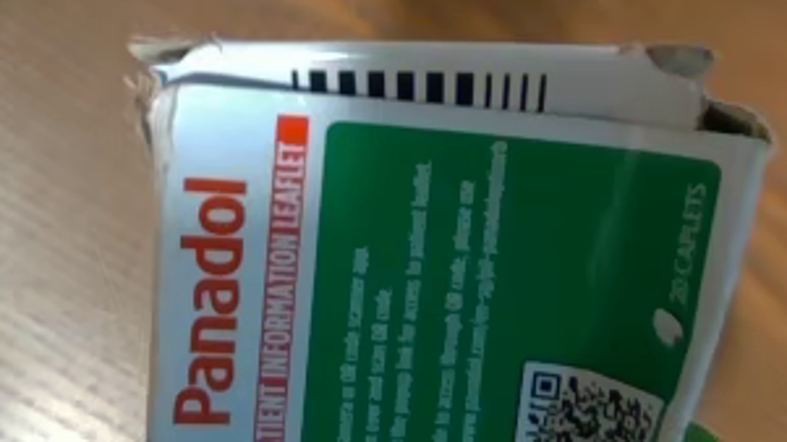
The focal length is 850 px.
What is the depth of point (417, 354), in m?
0.075
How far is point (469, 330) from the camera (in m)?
0.074
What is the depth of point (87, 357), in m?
0.275
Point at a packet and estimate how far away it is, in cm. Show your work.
Pixel: (461, 207)
Edge pixels: (155, 354), (712, 354)
Span in pixels = 712 - 155 = 557 px
True span: about 4.8 cm
Distance = focal length * true span / span in pixels = 850 * 4.8 / 557 = 7.3 cm
